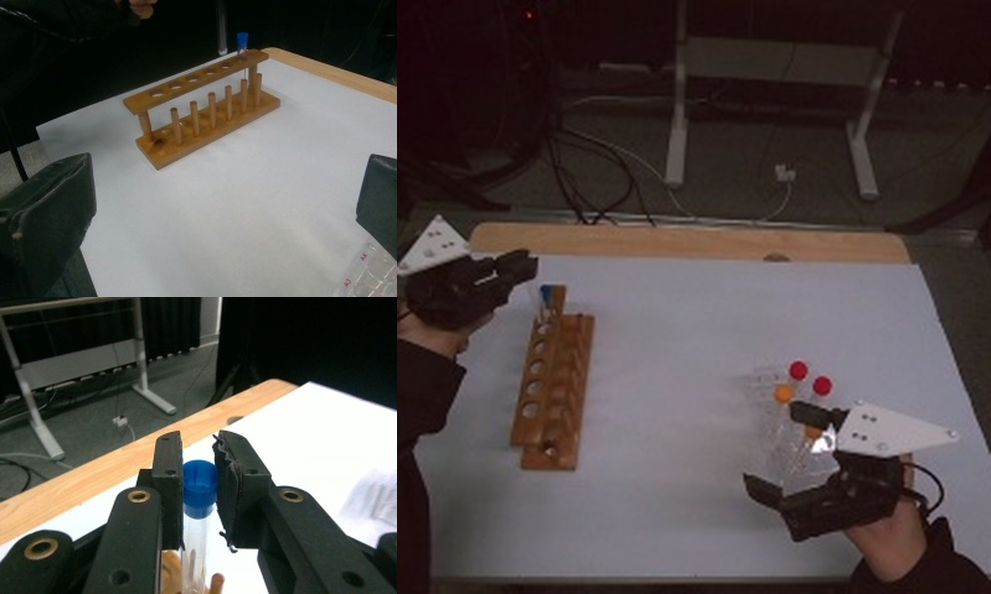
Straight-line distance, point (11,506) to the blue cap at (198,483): 394 mm.
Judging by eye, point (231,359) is 1591 mm from the camera.
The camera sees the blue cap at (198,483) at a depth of 92 mm.
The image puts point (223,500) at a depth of 88 mm.
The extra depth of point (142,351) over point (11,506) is 1370 mm.
